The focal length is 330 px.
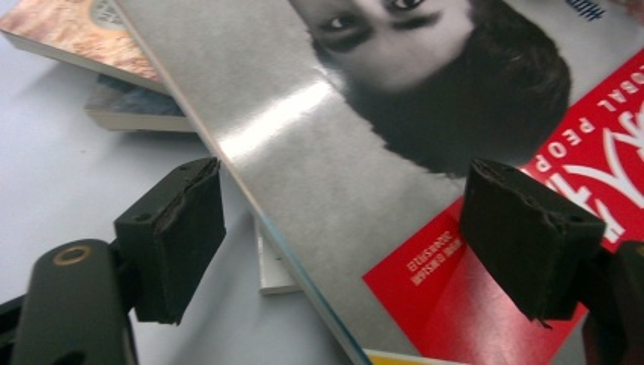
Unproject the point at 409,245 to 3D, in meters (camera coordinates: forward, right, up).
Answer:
(0.095, 0.025, -0.018)

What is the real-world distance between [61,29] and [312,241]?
11.8cm

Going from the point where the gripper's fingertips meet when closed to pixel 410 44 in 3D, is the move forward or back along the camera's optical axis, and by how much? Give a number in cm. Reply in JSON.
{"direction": "forward", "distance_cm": 2.1}

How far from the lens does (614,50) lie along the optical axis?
14.9 cm

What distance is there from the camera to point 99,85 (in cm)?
11.4

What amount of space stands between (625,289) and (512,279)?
23mm

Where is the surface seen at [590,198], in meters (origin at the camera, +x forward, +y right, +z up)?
(0.119, 0.098, -0.006)

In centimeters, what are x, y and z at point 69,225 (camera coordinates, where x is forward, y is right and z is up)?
(11.4, -8.8, -1.5)

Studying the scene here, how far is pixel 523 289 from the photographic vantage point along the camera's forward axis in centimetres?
7.6

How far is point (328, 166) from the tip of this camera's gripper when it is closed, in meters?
0.016

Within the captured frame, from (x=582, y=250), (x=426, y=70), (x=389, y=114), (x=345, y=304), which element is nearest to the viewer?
(x=582, y=250)

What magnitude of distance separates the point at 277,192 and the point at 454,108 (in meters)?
0.069

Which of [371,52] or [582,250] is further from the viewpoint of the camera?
[371,52]

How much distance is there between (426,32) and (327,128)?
2.77 inches

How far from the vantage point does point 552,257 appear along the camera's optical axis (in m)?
0.068

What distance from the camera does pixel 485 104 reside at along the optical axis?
125 mm

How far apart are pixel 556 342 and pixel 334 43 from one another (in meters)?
0.121

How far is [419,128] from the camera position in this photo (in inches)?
4.27

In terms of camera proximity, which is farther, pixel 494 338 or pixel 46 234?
pixel 46 234

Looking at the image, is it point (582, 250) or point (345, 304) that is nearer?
point (582, 250)

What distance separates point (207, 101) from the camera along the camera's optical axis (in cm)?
10.4

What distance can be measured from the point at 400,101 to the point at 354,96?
0.054ft

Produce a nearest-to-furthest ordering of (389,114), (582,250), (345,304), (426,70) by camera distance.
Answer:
(582,250)
(345,304)
(389,114)
(426,70)

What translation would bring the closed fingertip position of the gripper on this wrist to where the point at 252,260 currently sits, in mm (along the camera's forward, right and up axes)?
(7, -35, -26)

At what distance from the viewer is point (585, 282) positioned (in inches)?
2.64

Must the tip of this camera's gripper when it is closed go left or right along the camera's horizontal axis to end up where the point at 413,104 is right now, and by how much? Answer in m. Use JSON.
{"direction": "right", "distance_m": 0.022}

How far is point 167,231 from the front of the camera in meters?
0.067
